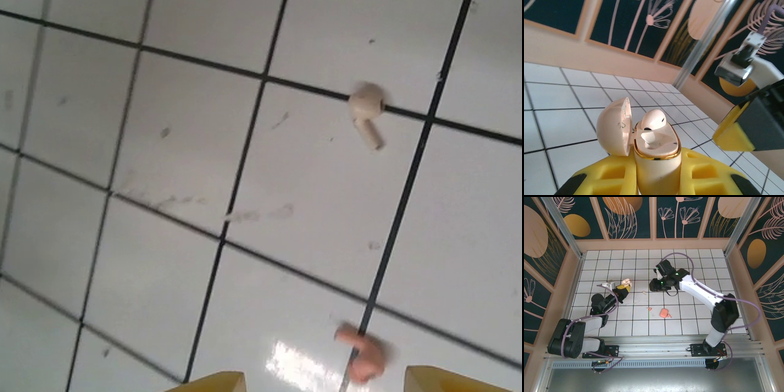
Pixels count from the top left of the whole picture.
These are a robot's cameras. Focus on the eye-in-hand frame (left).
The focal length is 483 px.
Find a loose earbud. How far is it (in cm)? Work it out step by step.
Pixel: (366, 107)
Endpoints: (365, 141), (367, 82)
Span in the image = √((367 - 365)² + (141 - 82)²) = 59 px
Physical span ≈ 3.2 cm
Depth = focal length × physical span / span in the image = 483 × 3.2 / 59 = 26.2 cm
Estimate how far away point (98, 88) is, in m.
0.335
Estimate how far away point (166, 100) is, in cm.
31.0
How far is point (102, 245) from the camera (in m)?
0.339
